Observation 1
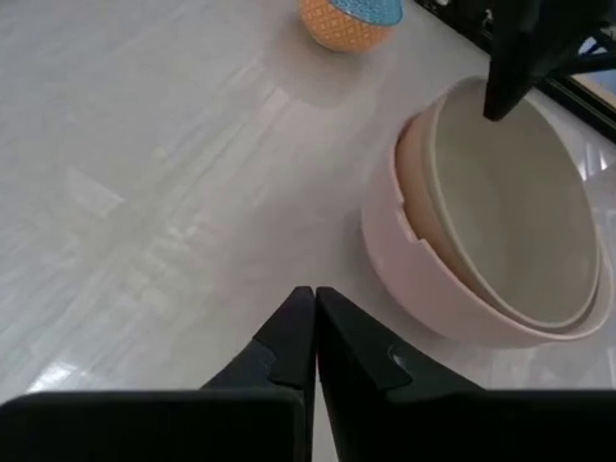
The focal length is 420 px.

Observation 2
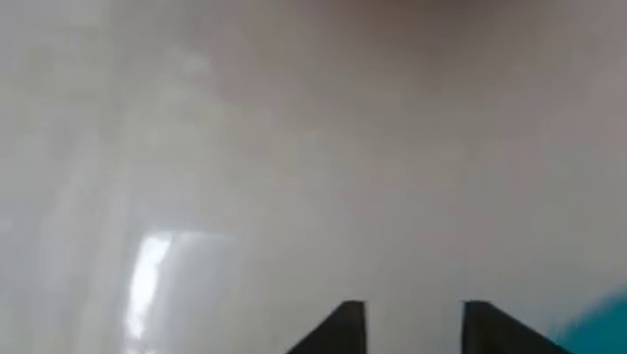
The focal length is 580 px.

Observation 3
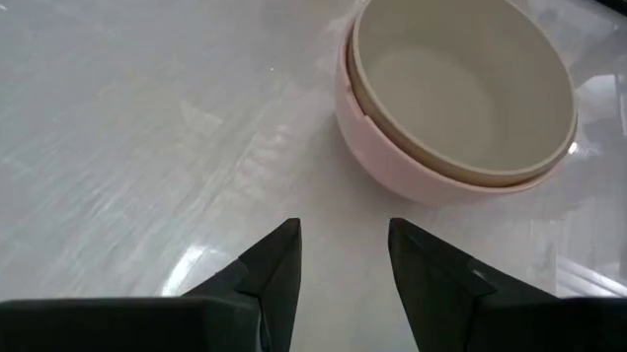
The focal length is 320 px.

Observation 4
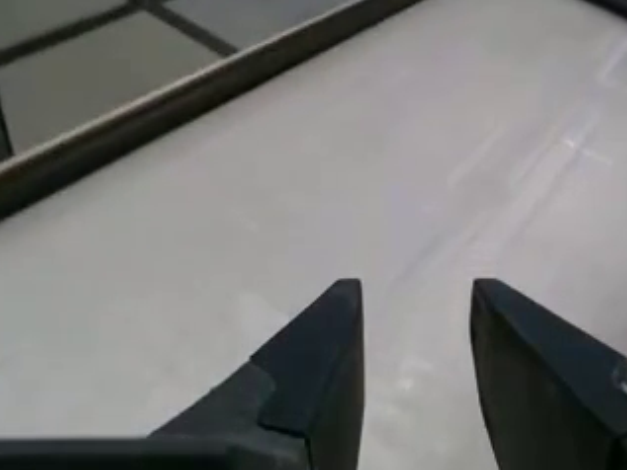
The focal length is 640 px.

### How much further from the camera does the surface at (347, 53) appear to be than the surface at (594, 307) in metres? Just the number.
0.174

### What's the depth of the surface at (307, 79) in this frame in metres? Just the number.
0.552

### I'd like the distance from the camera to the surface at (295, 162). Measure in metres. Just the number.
0.477

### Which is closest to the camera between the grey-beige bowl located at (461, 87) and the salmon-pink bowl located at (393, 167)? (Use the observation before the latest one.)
salmon-pink bowl

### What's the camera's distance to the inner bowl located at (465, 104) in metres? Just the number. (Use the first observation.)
0.304

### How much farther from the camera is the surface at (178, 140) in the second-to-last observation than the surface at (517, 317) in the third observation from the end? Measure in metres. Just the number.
0.062

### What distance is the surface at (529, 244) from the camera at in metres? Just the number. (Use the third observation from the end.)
0.214

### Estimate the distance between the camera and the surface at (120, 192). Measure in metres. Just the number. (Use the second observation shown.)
0.208

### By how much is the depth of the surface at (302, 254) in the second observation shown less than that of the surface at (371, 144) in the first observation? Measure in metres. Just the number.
0.225

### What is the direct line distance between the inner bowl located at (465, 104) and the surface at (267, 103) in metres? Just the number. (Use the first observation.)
0.175

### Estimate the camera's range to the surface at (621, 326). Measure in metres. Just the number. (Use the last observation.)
0.406

